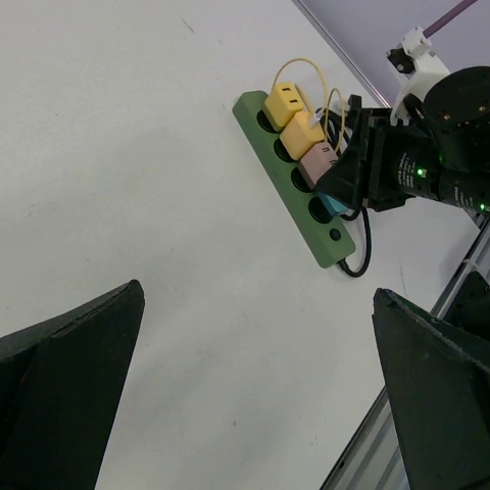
> To grab the yellow adapter seen at x=285, y=102, do I steer left or right? Reply in plain English.
For the yellow adapter seen at x=285, y=102, it's right.
> What's the along-axis gap between the gripper tips and the yellow adapter seen at x=285, y=102, in m? Reply in plain English.
0.36 m forward.
> Along the gripper's pointing direction, would the green power strip seen at x=328, y=239 lie beyond a 0.1 m advance?
yes
> The green power strip seen at x=328, y=239, left of the hand or right of it? Reply in plain English.
That's right.
